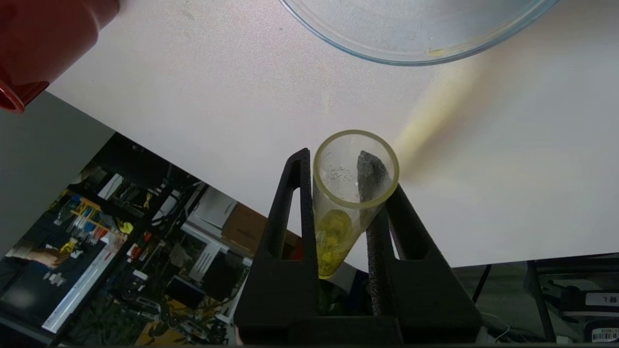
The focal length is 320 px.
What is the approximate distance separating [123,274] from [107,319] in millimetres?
470

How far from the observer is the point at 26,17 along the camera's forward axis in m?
0.16

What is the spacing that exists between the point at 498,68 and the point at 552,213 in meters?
0.11

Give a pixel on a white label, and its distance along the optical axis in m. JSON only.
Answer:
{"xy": [611, 299], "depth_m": 0.235}

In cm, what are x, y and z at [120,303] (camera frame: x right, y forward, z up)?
(-140.7, 237.9, -96.0)

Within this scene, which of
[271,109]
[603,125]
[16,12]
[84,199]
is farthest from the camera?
[84,199]

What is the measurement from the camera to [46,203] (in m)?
0.74

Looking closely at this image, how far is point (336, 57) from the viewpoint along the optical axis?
0.559 feet

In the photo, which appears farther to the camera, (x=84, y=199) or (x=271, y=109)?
(x=84, y=199)

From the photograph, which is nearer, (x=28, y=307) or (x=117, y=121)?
(x=117, y=121)

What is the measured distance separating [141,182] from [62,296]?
1.92 metres

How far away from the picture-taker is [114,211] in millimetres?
1932

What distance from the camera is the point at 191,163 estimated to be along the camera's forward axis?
16.56 inches

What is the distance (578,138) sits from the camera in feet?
0.48

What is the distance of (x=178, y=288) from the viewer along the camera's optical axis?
2.65 meters

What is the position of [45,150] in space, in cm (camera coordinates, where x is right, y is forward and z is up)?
(-52.6, 63.5, 4.6)

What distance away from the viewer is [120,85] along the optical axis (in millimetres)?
323

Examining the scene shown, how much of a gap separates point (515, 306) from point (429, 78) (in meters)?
2.66
